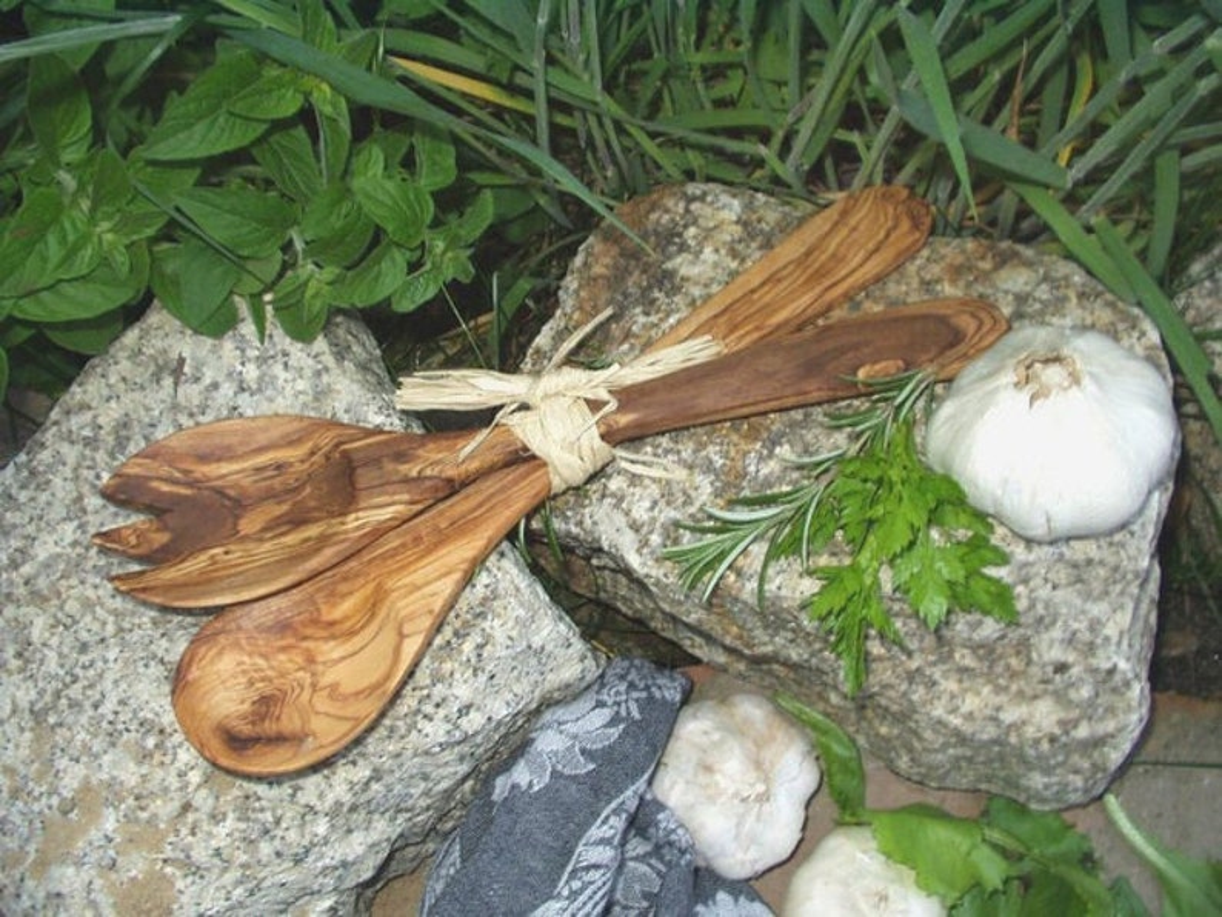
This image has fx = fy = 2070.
The speckled stone at 942,679 sits sixty centimetres from the camera.
In reality, the speckled stone at 942,679 is fifteen centimetres wide.
Between the wooden utensil pair at 434,514 and the speckled stone at 942,679, the distance is fifteen centimetres.
